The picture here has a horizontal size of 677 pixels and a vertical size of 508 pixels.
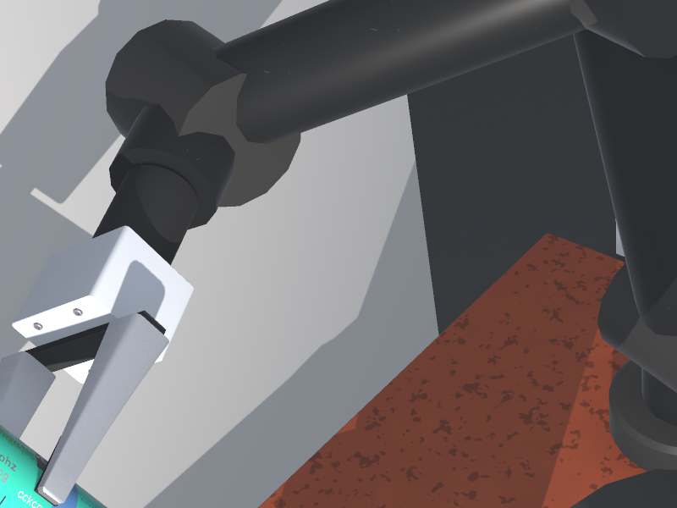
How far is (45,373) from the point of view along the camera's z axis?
27.63 inches

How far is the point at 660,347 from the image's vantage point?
2.857ft

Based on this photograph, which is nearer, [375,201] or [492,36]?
[492,36]

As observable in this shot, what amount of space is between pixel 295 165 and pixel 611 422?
1.170ft

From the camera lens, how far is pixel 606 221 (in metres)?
2.328

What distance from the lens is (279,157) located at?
791 mm

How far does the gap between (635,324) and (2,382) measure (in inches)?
17.12

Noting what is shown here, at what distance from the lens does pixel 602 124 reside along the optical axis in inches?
29.40

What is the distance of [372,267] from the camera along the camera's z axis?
1.264 metres

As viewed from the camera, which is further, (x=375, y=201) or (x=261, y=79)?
(x=375, y=201)

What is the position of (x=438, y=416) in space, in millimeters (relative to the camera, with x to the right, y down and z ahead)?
(79, 129, 1010)

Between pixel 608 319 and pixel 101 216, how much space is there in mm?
383

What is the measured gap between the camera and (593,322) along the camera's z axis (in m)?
1.068

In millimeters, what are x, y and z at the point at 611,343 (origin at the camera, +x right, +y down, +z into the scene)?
(197, 64, 923)

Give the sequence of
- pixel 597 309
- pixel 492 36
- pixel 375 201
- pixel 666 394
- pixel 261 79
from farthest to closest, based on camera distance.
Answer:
pixel 375 201, pixel 597 309, pixel 666 394, pixel 261 79, pixel 492 36

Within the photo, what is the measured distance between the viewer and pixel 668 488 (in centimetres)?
37.6

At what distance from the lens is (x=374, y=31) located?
27.97 inches

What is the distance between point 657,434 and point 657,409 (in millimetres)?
19

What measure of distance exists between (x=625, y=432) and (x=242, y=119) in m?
0.380

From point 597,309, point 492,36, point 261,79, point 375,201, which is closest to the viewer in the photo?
point 492,36

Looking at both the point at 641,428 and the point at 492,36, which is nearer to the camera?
the point at 492,36

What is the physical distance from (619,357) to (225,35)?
0.406 m

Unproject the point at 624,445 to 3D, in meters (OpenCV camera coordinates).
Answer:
(0.211, 0.141, 0.942)
